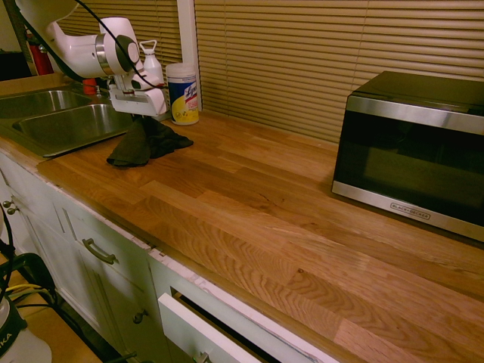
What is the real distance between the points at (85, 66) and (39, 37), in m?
0.108
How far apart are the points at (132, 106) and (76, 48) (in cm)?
21.4
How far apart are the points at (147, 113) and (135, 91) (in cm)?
6.6
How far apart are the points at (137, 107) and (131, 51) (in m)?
0.178
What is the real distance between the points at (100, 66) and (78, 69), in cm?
5.4
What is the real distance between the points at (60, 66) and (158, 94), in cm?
23.3
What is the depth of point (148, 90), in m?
0.813
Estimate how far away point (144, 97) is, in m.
0.832
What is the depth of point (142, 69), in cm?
83.2
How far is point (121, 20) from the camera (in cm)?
75.0
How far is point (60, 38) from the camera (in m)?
0.650
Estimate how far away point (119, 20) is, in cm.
74.7
